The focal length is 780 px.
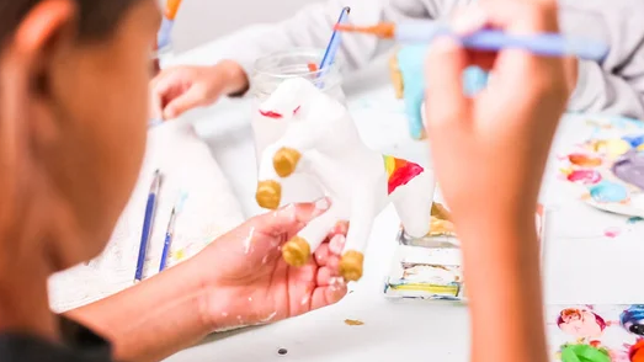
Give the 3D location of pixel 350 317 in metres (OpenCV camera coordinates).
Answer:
(0.02, 0.09, 0.53)

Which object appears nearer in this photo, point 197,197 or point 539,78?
point 539,78

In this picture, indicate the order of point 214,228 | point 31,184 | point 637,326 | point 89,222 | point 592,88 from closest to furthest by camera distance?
point 31,184, point 89,222, point 637,326, point 214,228, point 592,88

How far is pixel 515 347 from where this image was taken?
1.18 ft

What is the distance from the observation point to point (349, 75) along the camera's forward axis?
0.90m

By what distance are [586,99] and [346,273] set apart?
0.47m

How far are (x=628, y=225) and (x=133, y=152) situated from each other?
0.41 metres

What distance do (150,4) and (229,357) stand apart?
25cm

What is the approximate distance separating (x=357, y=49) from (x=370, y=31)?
505 mm

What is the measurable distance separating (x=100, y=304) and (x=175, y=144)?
0.24 meters

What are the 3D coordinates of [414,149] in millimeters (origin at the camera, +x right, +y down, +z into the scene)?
(87, -29, 728)

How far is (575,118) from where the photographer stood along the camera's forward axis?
764mm

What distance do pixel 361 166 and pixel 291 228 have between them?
3.3 inches

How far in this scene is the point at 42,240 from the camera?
0.29 metres

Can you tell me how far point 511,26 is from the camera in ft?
1.13

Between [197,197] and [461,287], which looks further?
[197,197]

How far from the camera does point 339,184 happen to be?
463mm

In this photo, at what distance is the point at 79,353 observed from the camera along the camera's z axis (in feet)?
0.89

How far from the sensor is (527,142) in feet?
1.10

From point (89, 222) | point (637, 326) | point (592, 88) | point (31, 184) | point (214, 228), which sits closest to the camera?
point (31, 184)

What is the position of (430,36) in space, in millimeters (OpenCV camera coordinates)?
(51, -68, 364)

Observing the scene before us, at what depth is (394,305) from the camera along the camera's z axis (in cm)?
53

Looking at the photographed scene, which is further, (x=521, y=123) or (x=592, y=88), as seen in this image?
(x=592, y=88)
